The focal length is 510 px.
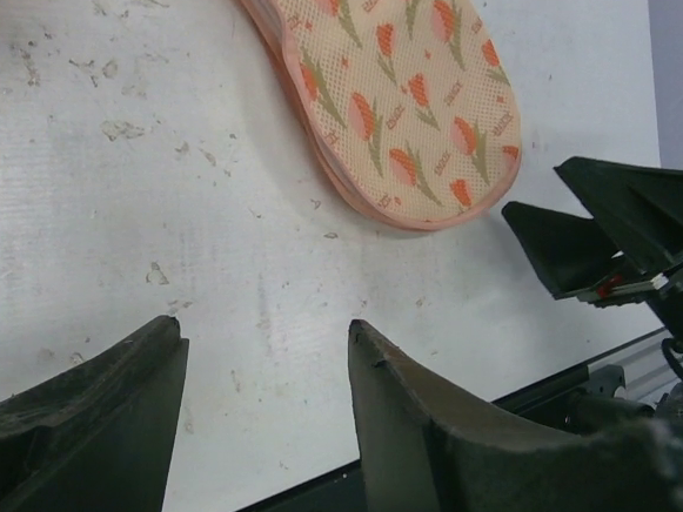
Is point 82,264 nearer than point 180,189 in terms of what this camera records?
Yes

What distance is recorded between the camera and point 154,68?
0.272m

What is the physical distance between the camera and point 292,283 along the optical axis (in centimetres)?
32.3

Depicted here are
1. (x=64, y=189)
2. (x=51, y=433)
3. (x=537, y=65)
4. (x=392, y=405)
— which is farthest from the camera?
(x=537, y=65)

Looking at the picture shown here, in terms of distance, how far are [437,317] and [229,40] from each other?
9.86 inches

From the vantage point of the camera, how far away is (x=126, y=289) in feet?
0.844

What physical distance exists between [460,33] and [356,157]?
14.0 cm

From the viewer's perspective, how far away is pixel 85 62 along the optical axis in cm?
24.9

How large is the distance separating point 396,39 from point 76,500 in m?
0.333

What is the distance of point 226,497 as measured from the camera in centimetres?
28.9

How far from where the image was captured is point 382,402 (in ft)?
0.313

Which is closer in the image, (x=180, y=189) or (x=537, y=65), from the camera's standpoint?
(x=180, y=189)

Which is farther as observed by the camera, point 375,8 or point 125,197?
point 375,8

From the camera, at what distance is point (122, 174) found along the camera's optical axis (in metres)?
0.259

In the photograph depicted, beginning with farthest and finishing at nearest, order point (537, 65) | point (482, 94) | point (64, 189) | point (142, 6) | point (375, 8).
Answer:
point (537, 65) → point (482, 94) → point (375, 8) → point (142, 6) → point (64, 189)

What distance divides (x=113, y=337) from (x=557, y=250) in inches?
12.82

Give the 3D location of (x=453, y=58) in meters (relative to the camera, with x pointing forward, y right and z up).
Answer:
(0.379, 0.078, 0.141)

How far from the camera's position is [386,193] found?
336 mm

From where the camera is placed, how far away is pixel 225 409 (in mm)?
291

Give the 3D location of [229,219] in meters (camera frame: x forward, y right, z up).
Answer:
(0.298, -0.067, 0.022)

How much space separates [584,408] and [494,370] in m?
0.109

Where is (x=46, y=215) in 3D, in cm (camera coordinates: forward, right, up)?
(23.4, -14.5, 2.0)

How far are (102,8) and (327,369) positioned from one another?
0.819ft
